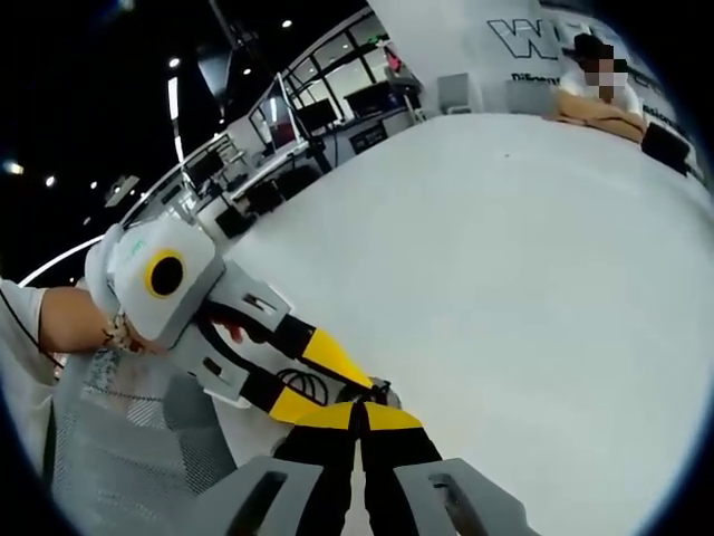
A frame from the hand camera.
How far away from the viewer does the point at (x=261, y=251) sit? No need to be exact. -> 42 cm
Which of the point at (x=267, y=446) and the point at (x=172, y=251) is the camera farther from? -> the point at (x=267, y=446)
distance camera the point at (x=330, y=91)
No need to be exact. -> 289 cm
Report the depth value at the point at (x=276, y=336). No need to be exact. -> 14 cm
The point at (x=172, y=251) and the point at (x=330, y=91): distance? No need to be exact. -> 423 cm
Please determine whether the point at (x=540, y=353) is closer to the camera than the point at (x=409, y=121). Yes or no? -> yes
